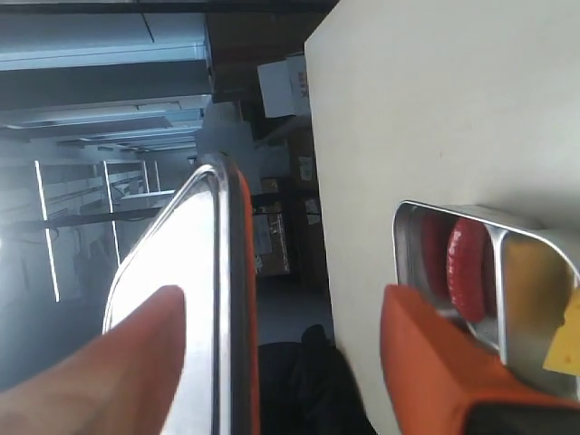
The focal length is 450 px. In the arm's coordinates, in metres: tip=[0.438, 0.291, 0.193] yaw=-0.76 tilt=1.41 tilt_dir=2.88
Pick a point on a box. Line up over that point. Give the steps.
Box: pixel (400, 236)
Where the gripper would land: right of the image
Error right in the image ≈ -0.167 m
Error up in the image ≈ -0.216 m
Image right, in the arm's axes = (cos(yaw), sin(yaw)) = (cos(-0.76), sin(-0.76)) = (0.725, -0.689)
Image up, in the arm's axes = (-sin(yaw), cos(yaw)) = (0.689, 0.725)
Move = error right × image right + error up × image up = -0.167 × (0.725, -0.689) + (-0.216) × (0.689, 0.725) = (-0.270, -0.042) m
New position = tip + move = (0.438, 0.291) + (-0.270, -0.042) = (0.168, 0.249) m
Length of the move = √((-0.270)² + (-0.042)²) = 0.273 m
Lined up already (within 0.02 m)? 0.273 ≥ 0.02, so no
